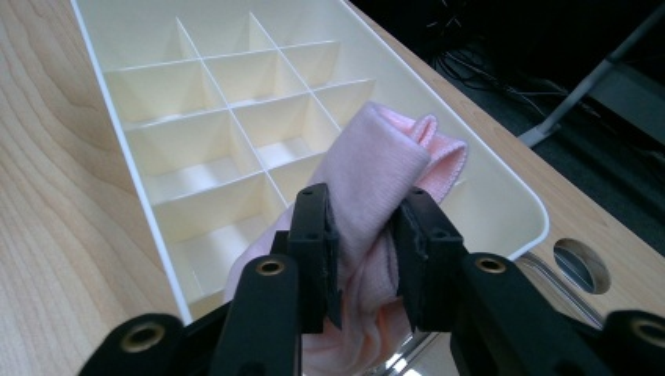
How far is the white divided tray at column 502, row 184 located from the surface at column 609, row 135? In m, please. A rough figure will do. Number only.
1.94
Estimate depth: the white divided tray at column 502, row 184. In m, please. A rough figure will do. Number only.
0.22
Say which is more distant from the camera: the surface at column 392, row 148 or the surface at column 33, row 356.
surface at column 33, row 356
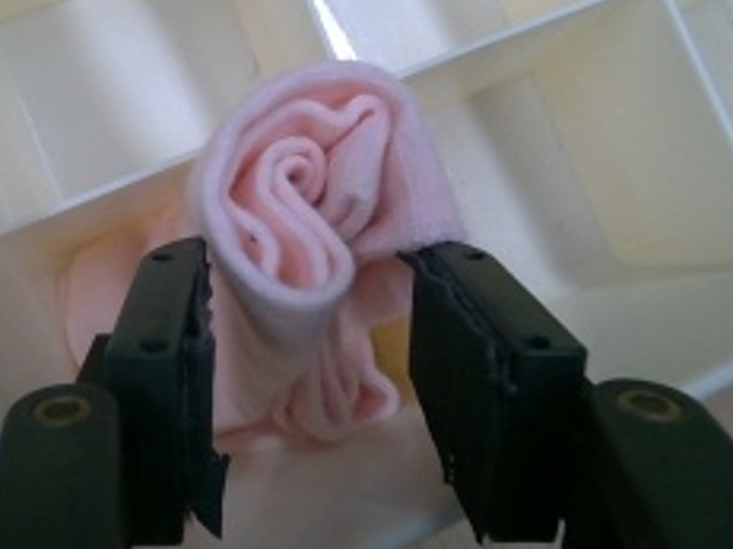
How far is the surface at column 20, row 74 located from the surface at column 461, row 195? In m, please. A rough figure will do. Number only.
0.11
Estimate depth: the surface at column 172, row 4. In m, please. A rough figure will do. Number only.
0.16
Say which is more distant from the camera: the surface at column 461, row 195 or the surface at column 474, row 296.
surface at column 461, row 195
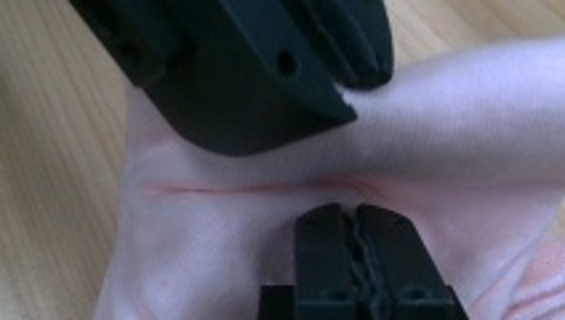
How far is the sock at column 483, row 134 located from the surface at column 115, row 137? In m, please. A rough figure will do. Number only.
0.08
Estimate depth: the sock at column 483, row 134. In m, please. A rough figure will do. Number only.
0.08
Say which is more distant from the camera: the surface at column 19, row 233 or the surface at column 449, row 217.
surface at column 19, row 233
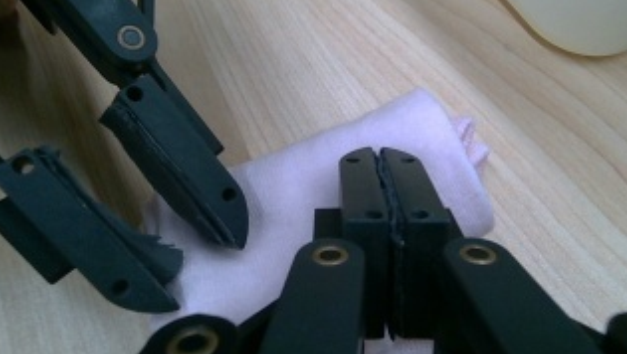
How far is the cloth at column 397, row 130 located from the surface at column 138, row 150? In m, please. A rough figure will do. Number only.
0.06
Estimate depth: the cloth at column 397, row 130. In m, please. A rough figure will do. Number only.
0.10
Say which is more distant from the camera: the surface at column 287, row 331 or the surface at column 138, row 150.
surface at column 138, row 150
